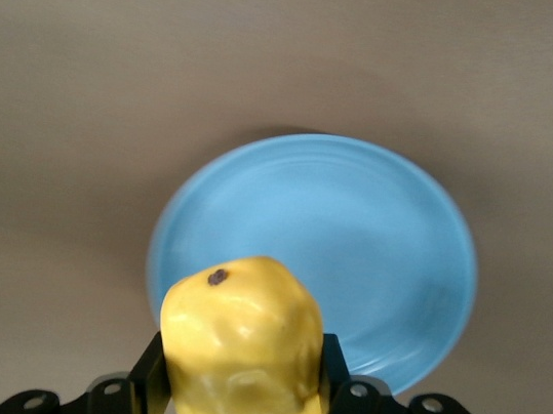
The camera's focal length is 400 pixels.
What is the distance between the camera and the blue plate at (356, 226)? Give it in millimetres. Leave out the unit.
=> 245
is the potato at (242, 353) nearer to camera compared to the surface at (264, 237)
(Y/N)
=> Y
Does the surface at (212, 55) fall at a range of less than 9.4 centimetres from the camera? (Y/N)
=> N
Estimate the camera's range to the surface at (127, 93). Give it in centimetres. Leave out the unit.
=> 23.6
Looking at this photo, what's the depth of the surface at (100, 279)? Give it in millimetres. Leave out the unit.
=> 279
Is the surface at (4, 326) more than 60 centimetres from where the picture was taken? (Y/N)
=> N
